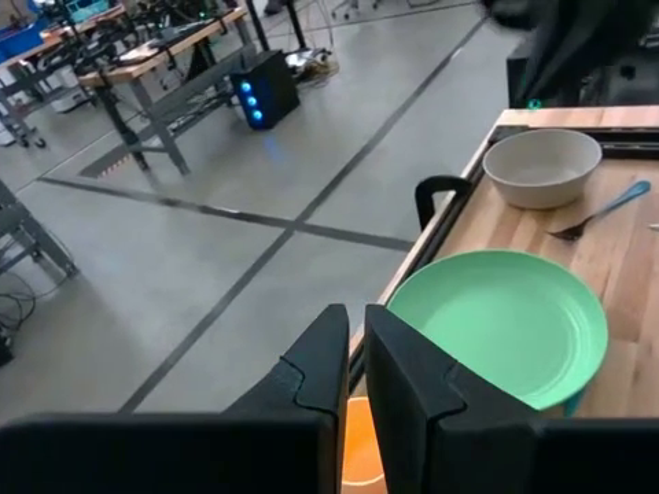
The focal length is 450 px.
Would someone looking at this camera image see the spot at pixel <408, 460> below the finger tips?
yes
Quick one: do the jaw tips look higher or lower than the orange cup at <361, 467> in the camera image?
higher
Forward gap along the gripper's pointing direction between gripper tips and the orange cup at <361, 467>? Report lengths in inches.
approx. 11 in
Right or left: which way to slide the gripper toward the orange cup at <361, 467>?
right
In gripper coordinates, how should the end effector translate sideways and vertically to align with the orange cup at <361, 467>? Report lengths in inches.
1 in to the right, 13 in down
